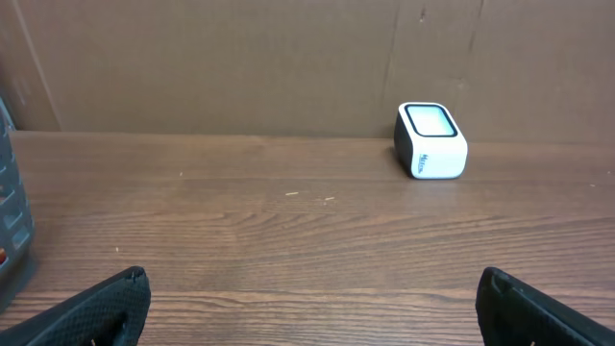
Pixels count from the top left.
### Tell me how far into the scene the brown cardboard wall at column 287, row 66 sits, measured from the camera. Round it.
0.56 m

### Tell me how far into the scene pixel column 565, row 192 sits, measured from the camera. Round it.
0.48 m

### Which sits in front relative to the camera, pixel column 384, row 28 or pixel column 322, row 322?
pixel column 322, row 322

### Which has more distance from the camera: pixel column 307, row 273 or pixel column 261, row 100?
pixel column 261, row 100

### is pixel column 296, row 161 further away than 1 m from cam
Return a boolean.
false

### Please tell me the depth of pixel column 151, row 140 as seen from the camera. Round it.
0.58 m

